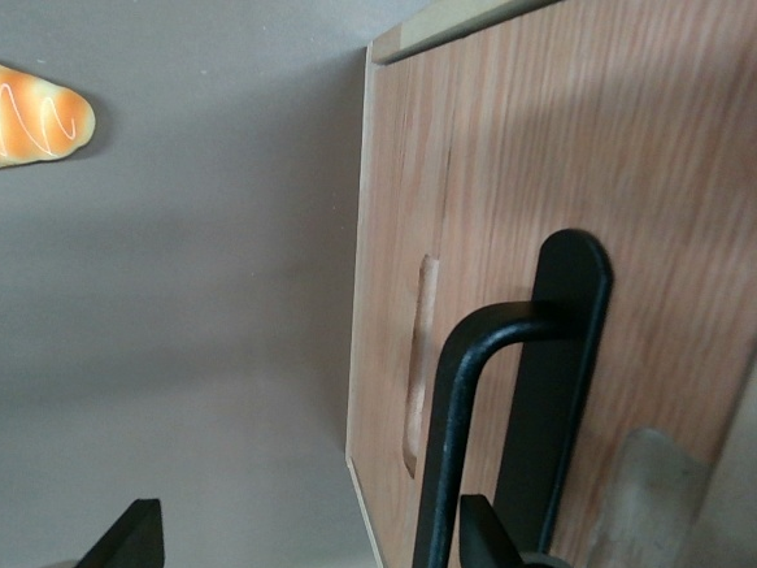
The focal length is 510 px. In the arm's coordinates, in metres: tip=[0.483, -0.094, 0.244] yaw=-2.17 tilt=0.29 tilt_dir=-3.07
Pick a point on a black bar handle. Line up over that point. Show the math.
Black bar handle: at (517, 430)
Spot straight below the gripper: (269, 269)
Error right in the picture ≈ 0.068 m
Error up in the picture ≈ 0.015 m, after correcting for the viewing angle (in raw pixels, the point is below the landing spot)
Picture right, in the arm's axes = (cos(yaw), sin(yaw)) = (cos(-2.17), sin(-2.17)) = (-0.564, -0.826)
Picture up, in the arm's axes = (-sin(yaw), cos(yaw)) = (0.826, -0.564)
Move = error right · picture right + error up · picture up = 0.068 · (-0.564, -0.826) + 0.015 · (0.826, -0.564) = (-0.026, -0.065) m
New position = tip + move = (0.483, -0.094) + (-0.026, -0.065) = (0.457, -0.159) m
Length of the move = √((-0.026)² + (-0.065)²) = 0.070 m
Already lined up (within 0.02 m)? 0.070 ≥ 0.02, so no
